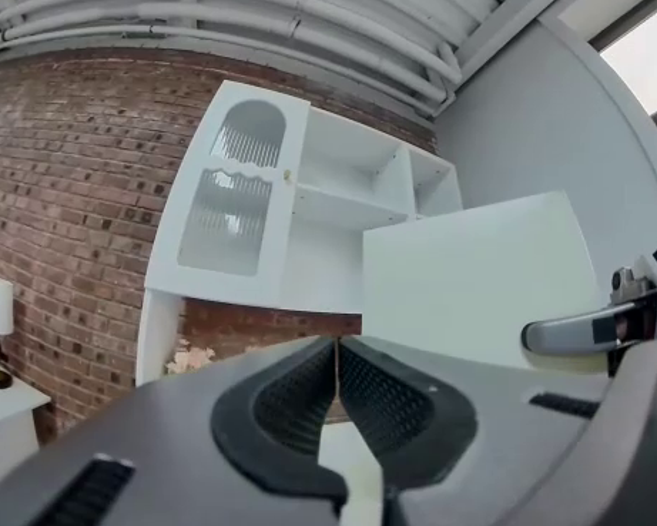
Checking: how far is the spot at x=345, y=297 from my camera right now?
81 cm
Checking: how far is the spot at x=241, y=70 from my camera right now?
89 cm
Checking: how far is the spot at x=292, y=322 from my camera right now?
80 cm
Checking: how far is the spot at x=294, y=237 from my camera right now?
77 cm
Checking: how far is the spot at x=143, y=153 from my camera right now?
68 cm
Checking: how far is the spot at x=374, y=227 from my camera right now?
81 cm
